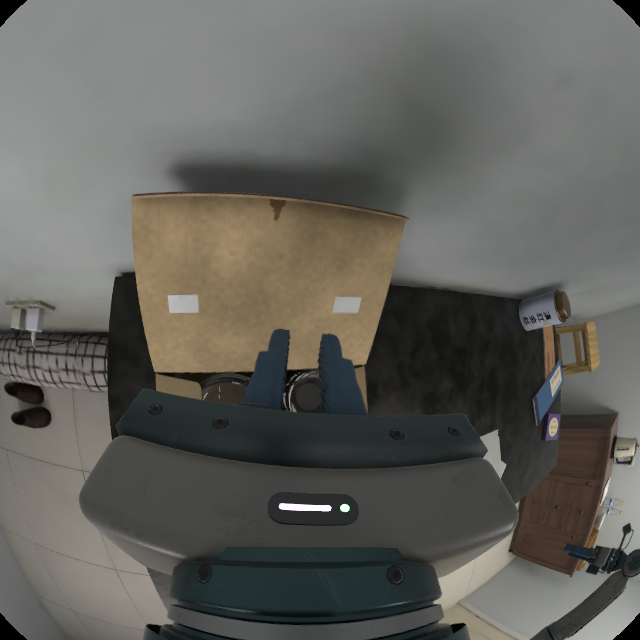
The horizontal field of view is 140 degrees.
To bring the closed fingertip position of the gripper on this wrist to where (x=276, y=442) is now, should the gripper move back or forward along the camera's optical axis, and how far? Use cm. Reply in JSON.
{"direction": "back", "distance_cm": 10.1}

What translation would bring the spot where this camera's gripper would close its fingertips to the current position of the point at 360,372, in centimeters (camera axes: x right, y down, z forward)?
(5.1, 3.8, 9.9)

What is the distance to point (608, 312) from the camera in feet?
3.752

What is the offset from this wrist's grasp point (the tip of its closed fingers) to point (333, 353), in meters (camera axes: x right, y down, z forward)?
(0.017, 0.002, -0.026)

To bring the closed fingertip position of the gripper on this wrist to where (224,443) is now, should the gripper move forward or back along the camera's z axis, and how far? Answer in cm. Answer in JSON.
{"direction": "back", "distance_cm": 10.5}

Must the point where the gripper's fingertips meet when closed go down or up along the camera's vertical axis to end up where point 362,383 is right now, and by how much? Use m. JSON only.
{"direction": "down", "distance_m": 0.049}

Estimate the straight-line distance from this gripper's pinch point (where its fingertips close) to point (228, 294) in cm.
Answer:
7.1

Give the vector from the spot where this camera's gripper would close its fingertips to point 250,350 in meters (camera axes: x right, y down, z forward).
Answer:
(-0.049, 0.010, 0.053)

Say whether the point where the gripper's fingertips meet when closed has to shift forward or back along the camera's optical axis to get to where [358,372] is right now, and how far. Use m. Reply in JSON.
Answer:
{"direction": "forward", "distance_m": 0.098}

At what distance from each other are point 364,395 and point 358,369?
0.092ft

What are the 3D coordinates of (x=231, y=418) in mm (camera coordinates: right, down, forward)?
(-25, 28, 67)

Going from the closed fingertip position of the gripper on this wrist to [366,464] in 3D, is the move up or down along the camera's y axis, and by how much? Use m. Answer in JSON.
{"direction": "down", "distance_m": 0.021}

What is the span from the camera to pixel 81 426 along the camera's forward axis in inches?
29.29

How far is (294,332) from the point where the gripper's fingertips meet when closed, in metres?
0.058

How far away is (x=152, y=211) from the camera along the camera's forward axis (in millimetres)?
139

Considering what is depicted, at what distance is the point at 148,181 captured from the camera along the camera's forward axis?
15.7cm

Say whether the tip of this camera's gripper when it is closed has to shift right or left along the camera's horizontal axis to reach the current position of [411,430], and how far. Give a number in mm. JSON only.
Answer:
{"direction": "right", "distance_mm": 37}

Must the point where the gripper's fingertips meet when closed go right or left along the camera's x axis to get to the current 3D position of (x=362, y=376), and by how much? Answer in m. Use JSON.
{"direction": "right", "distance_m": 0.053}
